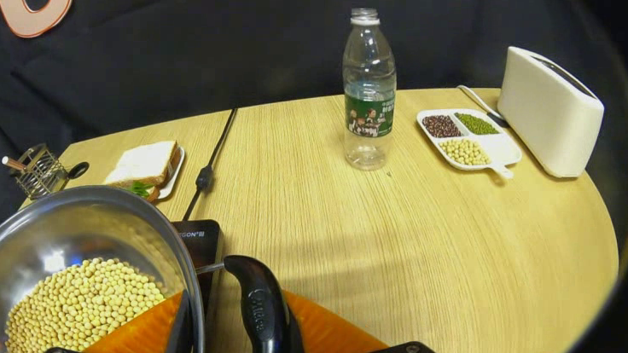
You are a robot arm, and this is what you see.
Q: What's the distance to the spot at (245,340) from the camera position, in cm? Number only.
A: 18.9
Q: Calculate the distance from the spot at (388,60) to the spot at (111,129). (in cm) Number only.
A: 65.9
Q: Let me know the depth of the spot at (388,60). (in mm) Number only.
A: 266
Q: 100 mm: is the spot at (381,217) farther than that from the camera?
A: Yes
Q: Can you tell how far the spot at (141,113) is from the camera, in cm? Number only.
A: 53.6
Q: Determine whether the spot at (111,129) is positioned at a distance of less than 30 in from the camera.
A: Yes
